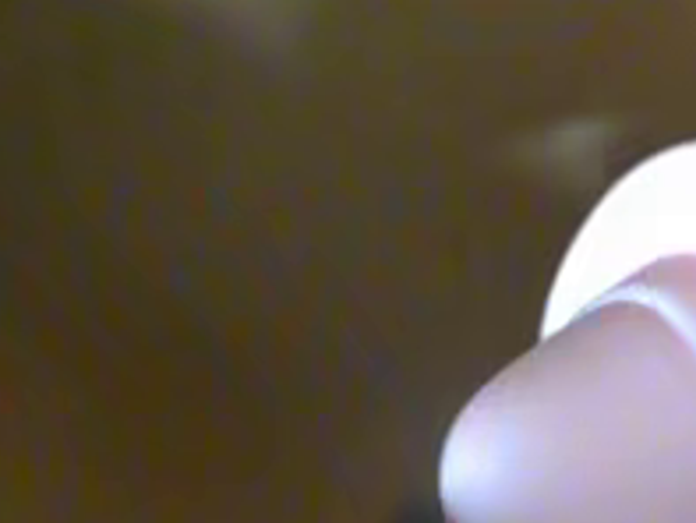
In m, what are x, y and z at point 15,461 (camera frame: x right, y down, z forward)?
(-0.043, 0.026, 0.175)

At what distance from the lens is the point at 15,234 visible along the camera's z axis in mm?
158

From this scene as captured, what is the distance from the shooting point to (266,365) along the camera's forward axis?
161 millimetres

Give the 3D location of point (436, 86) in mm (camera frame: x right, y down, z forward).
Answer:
(11, -21, 138)

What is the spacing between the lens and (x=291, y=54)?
0.140 meters

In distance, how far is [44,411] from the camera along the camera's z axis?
170 mm

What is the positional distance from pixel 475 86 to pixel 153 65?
0.038 metres

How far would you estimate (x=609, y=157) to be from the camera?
138 millimetres

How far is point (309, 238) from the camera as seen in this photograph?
15.1cm

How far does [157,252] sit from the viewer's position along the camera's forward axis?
0.511 ft

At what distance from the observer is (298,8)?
0.449 feet

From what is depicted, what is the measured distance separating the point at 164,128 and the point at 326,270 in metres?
0.026

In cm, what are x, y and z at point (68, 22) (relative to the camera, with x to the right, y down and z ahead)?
(-3.1, -2.8, 14.4)

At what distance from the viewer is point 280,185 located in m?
0.148
